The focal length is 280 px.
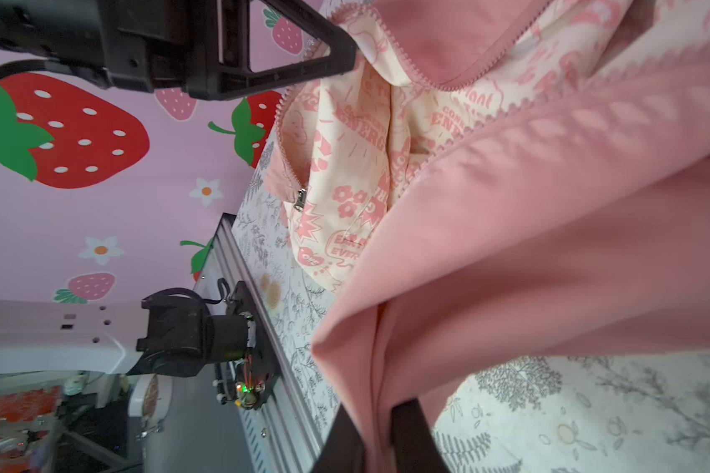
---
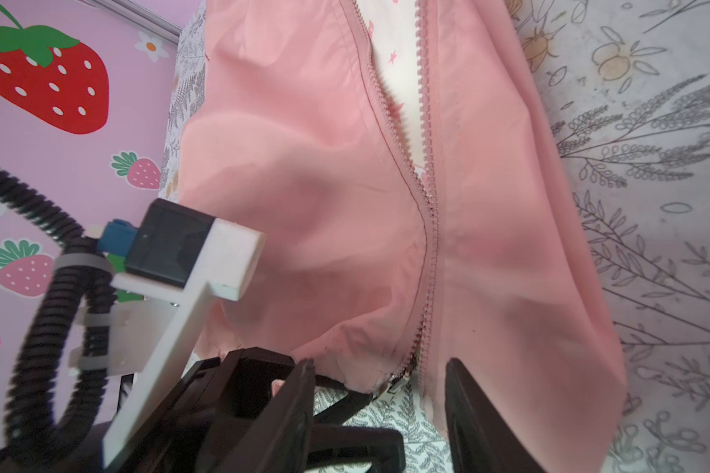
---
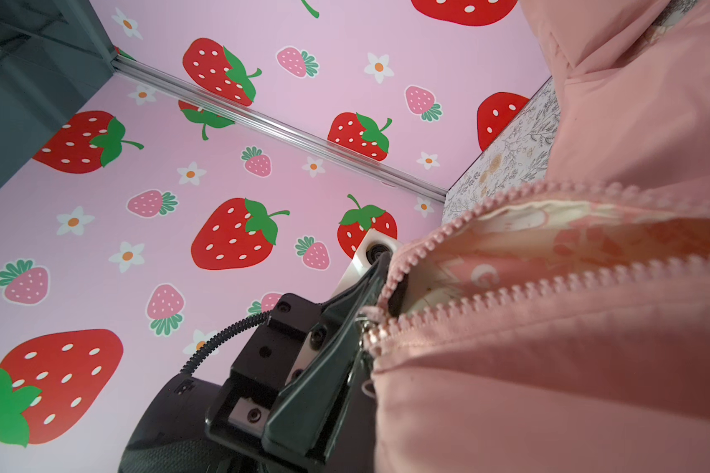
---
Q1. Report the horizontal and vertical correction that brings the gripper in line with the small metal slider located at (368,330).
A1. left 0.3 cm, then up 1.2 cm

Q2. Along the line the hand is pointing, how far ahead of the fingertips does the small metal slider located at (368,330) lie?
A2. ~0.8 cm

